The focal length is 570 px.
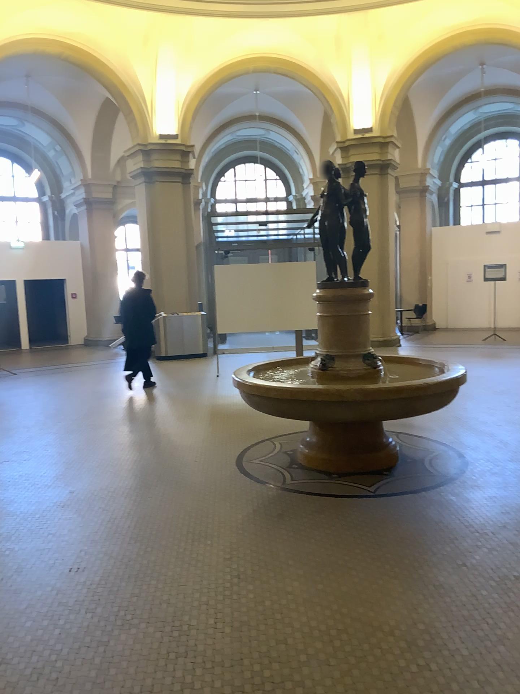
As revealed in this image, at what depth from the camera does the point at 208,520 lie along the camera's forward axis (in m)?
3.77

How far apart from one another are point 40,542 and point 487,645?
8.40 feet

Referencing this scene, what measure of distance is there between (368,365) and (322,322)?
0.54m

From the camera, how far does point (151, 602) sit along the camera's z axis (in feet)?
9.28

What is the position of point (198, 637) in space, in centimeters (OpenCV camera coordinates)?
(-27, 131, 253)

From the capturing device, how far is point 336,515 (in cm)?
379

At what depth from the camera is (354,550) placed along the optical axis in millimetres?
3285

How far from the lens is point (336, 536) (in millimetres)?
3471

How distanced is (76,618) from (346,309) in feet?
9.90

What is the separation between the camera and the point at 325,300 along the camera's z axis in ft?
15.9

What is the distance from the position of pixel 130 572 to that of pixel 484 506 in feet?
7.54

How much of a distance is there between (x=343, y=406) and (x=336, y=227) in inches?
65.5

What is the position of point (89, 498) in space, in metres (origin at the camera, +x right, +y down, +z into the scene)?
(-1.24, 1.16, 4.20)

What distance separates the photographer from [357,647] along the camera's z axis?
243cm

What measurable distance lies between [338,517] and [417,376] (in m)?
1.27

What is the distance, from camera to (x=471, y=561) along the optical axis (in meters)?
3.10

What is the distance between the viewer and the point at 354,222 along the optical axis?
4.75 m

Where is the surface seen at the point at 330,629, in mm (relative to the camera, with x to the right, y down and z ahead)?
(319, 1290, 2561)
